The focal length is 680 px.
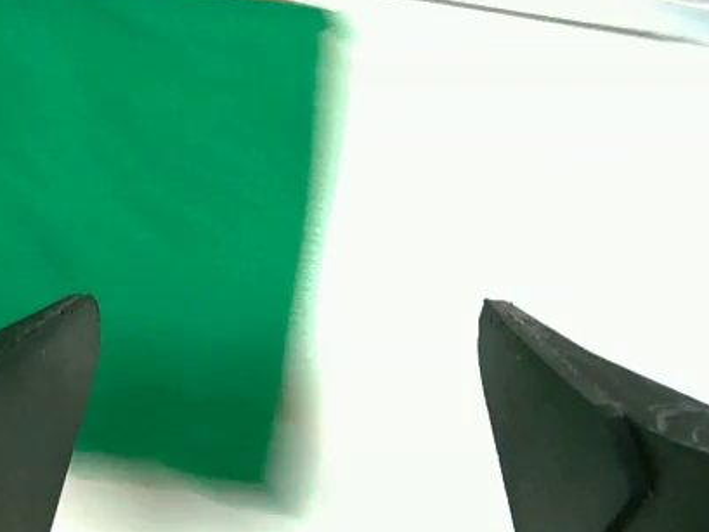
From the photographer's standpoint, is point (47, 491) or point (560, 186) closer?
point (47, 491)

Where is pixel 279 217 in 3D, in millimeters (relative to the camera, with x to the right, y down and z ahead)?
(-34, -22, 307)

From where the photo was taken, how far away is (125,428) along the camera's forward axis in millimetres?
287

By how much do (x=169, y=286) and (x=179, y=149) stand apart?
0.207 ft

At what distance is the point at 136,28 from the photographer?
12.28 inches

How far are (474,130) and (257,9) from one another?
0.433ft

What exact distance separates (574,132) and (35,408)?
334 millimetres

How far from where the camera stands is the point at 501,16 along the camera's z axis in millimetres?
381

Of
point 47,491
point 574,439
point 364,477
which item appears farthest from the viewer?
point 364,477

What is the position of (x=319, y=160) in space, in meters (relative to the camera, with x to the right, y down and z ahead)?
(-0.016, -0.050, 0.317)

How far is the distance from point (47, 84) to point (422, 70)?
0.192m

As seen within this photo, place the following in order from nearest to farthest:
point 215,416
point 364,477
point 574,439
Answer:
point 574,439 < point 215,416 < point 364,477

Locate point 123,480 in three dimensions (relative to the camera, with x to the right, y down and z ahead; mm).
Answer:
(-111, 103, 324)

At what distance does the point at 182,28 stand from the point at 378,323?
174 millimetres

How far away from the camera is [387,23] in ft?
1.208

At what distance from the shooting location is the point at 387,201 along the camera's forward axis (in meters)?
0.359

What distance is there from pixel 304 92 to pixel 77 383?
0.706 ft

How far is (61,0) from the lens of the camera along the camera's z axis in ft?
1.021

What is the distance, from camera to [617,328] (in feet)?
1.228

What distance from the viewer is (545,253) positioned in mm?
371

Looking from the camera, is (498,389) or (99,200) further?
(99,200)

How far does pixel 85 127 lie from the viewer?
301 mm

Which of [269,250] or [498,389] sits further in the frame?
[269,250]
